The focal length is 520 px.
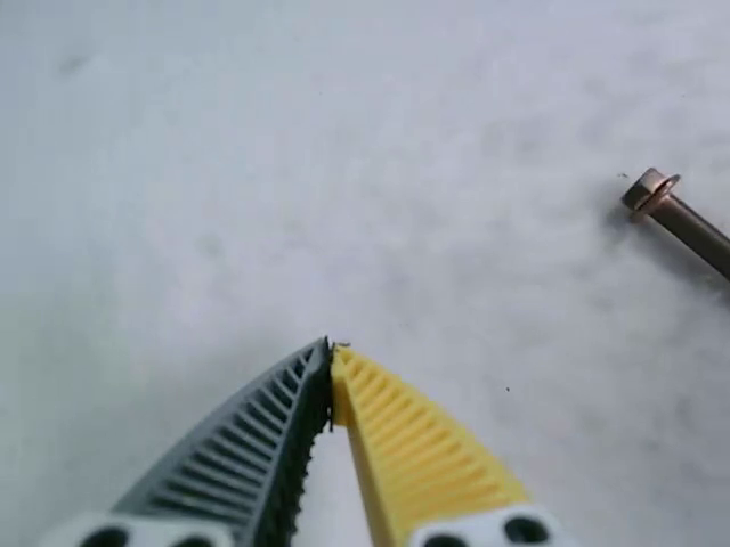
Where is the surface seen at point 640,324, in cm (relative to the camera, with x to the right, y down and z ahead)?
(8.7, 1.7, 15.9)

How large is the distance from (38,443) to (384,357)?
11.0 cm

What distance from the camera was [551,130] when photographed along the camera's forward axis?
0.186 meters

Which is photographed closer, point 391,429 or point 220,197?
point 391,429

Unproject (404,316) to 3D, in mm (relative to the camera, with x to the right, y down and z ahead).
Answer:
(16, 15, 164)

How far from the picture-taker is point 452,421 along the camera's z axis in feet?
0.324

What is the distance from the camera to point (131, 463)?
155 millimetres

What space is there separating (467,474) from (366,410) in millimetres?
26

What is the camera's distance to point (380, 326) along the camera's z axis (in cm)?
16.4

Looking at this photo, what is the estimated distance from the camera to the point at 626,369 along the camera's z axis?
0.154m

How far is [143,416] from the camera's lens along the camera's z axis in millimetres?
159

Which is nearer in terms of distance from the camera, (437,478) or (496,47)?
(437,478)

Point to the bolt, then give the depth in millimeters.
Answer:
[676, 217], 162 millimeters

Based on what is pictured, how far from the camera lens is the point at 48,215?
18.8 cm

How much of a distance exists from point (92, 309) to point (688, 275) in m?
0.192

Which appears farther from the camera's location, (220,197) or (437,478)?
(220,197)

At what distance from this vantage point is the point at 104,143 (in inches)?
7.76

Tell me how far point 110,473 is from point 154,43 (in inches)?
6.44
